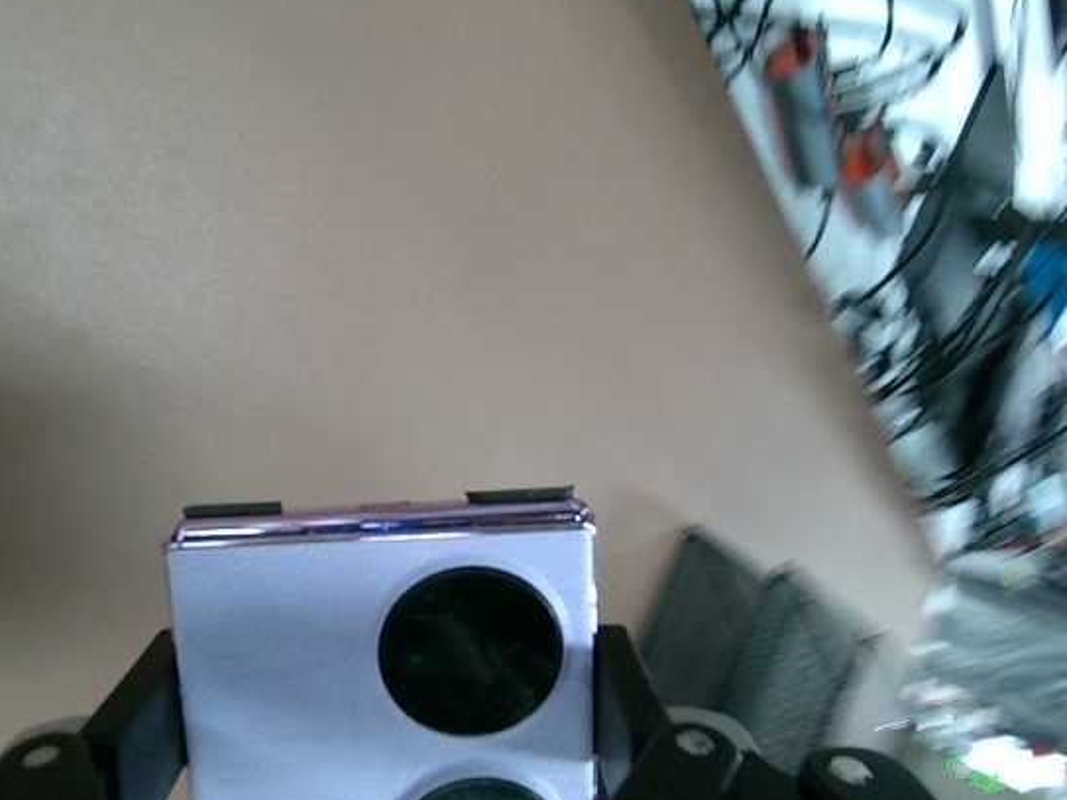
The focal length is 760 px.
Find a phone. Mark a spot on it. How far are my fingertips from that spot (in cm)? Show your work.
Where the fingertips would meet: pixel (396, 650), depth ≈ 16.4 cm
Phone: pixel (388, 659), depth ≈ 13.4 cm
Ahead = object depth - fingertip depth = 13.4 - 16.4 = -3.0 cm
Right of the fingertips ≈ 0.0 cm
Down from the fingertips ≈ -1.0 cm
Total distance = sqrt(ahead^2 + right^2 + down^2) = sqrt((-3.0)^2 + 0.0^2 + (-1.0)^2) = 3.2 cm
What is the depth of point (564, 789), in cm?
14.0
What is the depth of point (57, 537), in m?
0.243
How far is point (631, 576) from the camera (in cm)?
48.0
